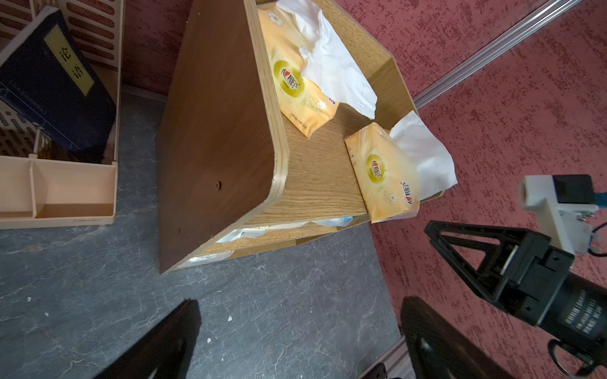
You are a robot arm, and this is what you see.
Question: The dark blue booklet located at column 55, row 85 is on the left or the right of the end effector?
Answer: left

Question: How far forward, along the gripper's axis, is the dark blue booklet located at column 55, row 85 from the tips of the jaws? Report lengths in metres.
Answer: around 0.257m

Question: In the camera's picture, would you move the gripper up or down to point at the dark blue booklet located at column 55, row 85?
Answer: up

